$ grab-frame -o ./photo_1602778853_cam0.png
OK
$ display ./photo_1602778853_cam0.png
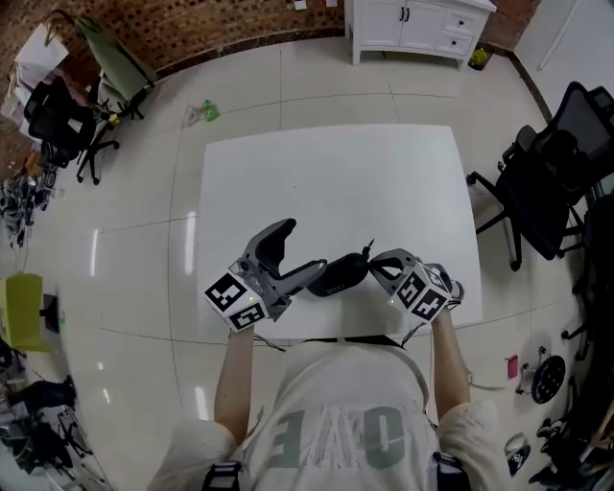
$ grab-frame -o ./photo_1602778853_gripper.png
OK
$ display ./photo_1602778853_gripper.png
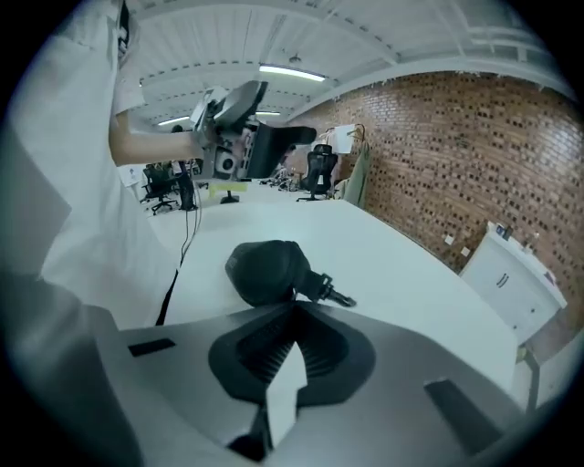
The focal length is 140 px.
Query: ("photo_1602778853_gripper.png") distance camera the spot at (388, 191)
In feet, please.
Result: 6.2 feet
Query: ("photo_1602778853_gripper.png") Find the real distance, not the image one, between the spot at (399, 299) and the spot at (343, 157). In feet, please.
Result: 10.1 feet
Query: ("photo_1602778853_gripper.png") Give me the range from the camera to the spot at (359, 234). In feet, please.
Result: 1.2 feet
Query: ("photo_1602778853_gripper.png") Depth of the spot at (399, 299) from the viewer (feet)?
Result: 0.6 feet
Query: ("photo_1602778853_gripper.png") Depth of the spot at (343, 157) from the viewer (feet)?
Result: 8.5 feet
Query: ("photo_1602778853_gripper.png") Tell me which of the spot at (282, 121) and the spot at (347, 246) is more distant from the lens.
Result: The spot at (282, 121)
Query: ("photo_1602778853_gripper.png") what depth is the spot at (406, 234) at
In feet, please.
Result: 5.6 feet
